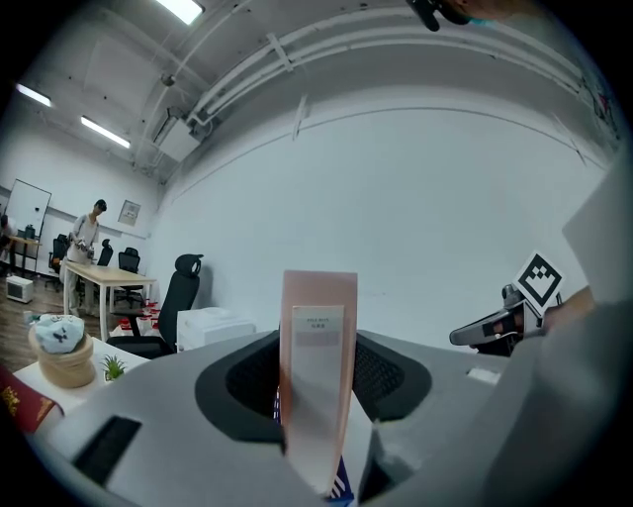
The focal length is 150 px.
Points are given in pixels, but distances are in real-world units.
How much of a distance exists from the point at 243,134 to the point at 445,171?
7.131 ft

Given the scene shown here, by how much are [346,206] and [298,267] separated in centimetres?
37.2

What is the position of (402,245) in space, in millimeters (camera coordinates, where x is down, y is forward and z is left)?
(-36, 542, -341)

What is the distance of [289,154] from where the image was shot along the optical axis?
3.114 feet

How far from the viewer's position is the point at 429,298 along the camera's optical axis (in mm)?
458

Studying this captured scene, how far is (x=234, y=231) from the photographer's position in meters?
1.001

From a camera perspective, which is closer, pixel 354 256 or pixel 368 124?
pixel 354 256

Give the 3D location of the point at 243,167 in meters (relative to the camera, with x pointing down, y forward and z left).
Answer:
(-0.787, 1.182, 0.651)

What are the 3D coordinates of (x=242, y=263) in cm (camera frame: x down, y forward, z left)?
(6.1, 88.7, 45.5)

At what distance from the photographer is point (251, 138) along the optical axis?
138.4 centimetres

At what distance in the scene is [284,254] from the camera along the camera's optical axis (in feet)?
2.517

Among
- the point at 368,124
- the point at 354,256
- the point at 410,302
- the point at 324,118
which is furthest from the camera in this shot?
the point at 324,118

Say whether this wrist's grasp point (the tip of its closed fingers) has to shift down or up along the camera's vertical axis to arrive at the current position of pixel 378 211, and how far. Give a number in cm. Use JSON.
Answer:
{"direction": "up", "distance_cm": 24.0}

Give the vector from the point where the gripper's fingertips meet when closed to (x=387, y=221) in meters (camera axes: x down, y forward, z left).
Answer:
(-0.192, 0.477, -0.293)

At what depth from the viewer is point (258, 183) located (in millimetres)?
1016

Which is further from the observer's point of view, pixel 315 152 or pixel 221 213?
pixel 221 213

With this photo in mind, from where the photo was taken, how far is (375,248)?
0.585 meters

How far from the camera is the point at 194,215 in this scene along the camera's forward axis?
4.765ft

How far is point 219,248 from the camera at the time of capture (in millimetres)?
1047

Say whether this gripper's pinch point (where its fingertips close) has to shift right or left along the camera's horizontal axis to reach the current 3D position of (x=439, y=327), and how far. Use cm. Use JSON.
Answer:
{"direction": "right", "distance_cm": 44.0}

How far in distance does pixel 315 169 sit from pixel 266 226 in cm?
44.3

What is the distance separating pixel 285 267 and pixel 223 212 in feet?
2.839

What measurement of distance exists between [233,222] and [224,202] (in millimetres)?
331

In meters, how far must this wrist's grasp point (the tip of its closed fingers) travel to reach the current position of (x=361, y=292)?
0.499

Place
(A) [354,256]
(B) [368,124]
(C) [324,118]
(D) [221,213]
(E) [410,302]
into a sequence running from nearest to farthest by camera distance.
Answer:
(E) [410,302]
(A) [354,256]
(B) [368,124]
(C) [324,118]
(D) [221,213]

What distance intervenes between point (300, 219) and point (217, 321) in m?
0.654
